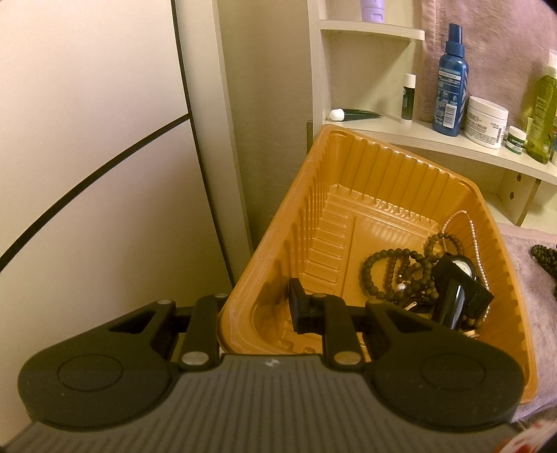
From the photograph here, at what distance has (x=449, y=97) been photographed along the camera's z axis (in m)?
0.247

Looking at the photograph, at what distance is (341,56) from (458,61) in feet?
0.567

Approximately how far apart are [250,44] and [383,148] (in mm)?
277

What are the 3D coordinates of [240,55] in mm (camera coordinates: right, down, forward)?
(-53, -271, 367)

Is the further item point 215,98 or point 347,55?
point 215,98

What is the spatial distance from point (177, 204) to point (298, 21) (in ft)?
1.208

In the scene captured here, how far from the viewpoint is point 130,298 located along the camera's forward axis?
0.351 meters

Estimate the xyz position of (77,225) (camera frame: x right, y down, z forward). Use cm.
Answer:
(-23.6, 0.7, 25.0)

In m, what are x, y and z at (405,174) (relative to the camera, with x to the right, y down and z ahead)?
(0.148, -0.050, 0.260)

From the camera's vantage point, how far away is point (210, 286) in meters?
0.592

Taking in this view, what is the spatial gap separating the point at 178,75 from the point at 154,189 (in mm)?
193

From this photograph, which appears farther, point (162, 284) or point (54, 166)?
point (162, 284)

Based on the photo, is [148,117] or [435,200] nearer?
[435,200]

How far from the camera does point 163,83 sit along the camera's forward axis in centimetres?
33.9

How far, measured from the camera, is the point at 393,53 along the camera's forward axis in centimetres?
28.9

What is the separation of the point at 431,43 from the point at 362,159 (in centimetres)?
22.6

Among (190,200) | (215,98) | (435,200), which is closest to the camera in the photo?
(435,200)

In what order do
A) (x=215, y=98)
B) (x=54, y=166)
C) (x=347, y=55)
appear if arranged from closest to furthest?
(x=54, y=166) → (x=347, y=55) → (x=215, y=98)

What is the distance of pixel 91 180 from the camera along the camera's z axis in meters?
0.261

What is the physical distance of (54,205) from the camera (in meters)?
0.215

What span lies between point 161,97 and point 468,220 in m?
0.447

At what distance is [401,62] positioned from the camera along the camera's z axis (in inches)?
11.56

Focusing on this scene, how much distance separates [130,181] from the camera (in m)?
0.326
